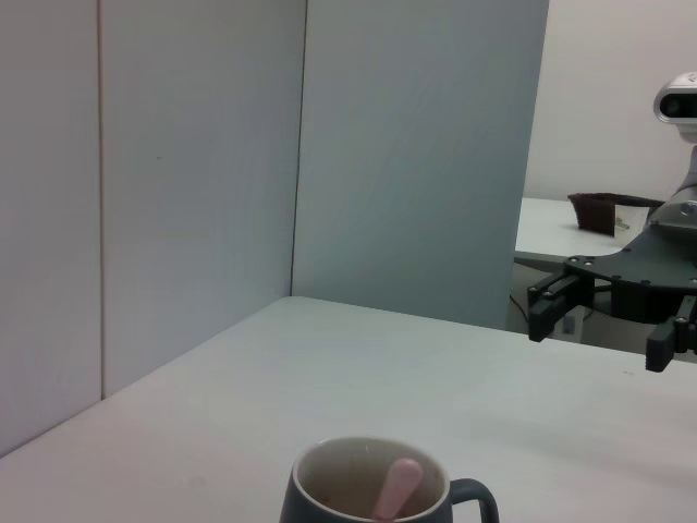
Is it more than 300 millimeters from the camera to point x=221, y=414? (yes/no) yes
Any idea how far point x=54, y=271 is from point x=221, y=414 in mm? A rough figure will do. About 182 millimeters apart.
What's farther from the viewpoint: point x=206, y=123 or point x=54, y=271? Point x=206, y=123 is more distant.
How far does point x=295, y=409 lie from the point of view of this shot in mm? A rough figure will do. It's about 593 millimeters away.
Not the pixel distance, the real one: how far is point x=141, y=68 from point x=206, y=123 in mm? A rough figure will do. Best guess: 112 millimeters.
Find the depth of point x=105, y=208. (Unit: mm) A rough figure will do. Around 542 millimeters.
